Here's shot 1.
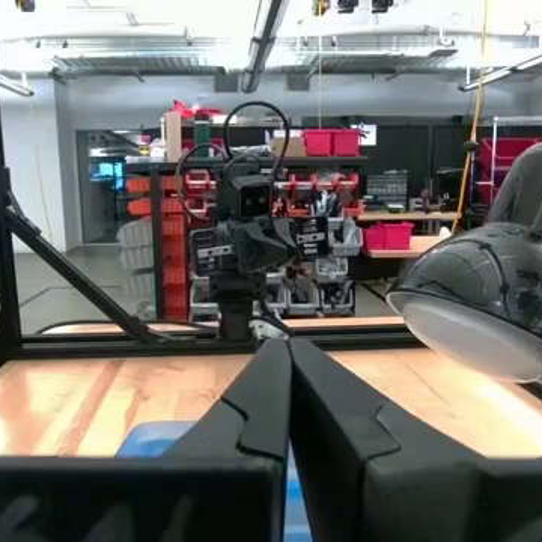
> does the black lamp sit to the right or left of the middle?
right
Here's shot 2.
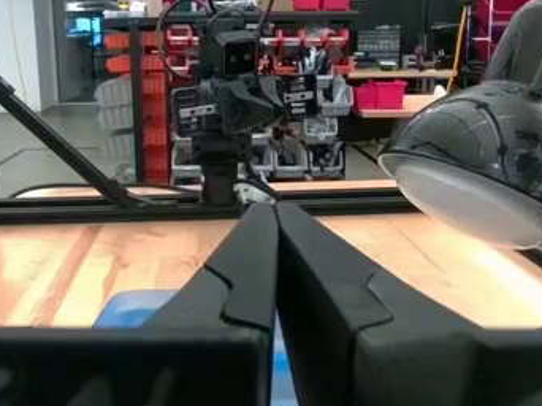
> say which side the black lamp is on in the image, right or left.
right
